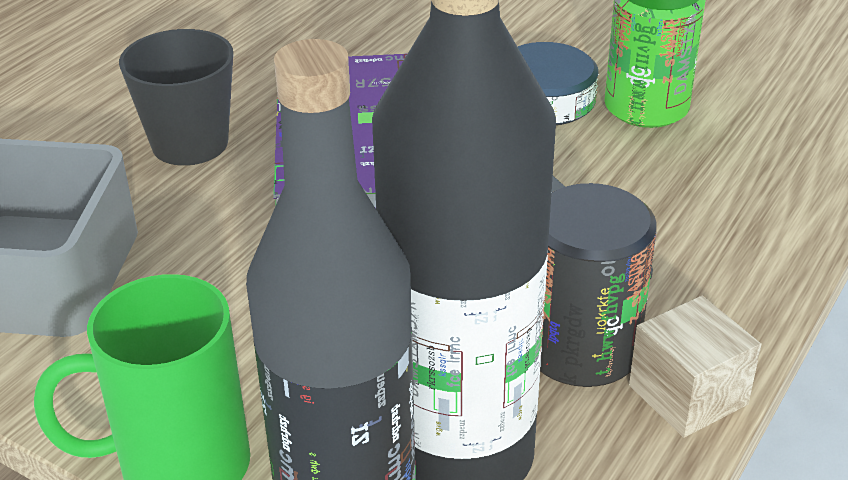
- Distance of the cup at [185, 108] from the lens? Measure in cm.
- 91.8 centimetres.
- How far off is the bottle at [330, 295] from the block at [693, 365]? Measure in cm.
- 26.7 centimetres.
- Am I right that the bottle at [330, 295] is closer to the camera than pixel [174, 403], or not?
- Yes.
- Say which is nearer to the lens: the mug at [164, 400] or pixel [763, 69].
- The mug at [164, 400].
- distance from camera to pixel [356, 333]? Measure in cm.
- 54.0 centimetres.
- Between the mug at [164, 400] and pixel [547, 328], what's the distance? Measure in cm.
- 23.8 centimetres.
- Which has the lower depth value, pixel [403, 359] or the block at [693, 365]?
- Pixel [403, 359].
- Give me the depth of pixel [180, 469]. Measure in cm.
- 67.1 centimetres.
